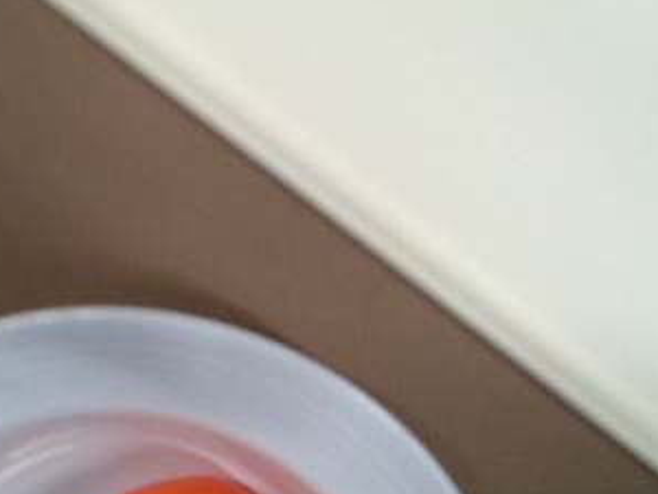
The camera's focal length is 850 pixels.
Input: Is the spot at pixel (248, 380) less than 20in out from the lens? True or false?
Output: True.
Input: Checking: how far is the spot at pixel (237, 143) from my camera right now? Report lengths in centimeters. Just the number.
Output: 23.7
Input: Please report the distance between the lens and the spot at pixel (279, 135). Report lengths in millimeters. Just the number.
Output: 236
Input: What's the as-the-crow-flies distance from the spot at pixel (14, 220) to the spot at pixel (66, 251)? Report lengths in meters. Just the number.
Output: 0.018
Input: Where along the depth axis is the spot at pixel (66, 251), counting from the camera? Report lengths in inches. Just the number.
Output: 9.6
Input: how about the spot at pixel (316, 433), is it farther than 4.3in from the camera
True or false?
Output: True.
